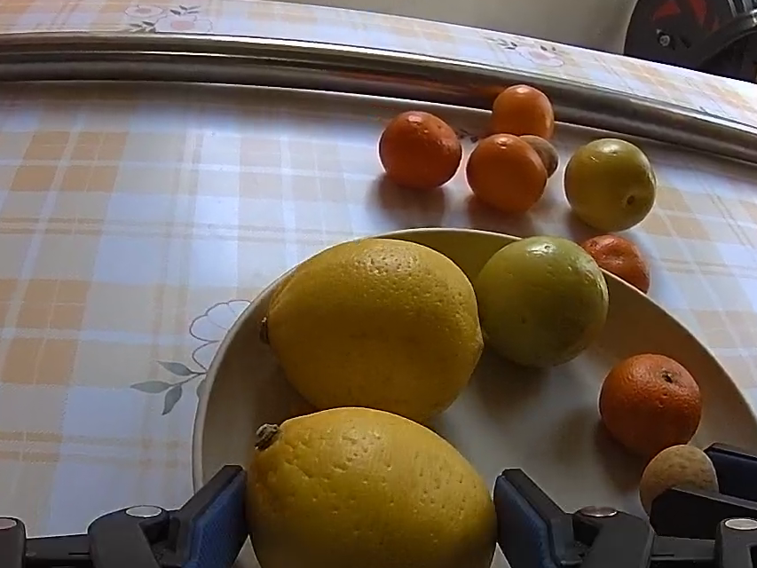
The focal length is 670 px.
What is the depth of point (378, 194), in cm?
30.2
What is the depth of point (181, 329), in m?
0.23
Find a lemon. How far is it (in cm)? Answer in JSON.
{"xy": [369, 519], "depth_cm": 12.0}
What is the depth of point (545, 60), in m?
0.47
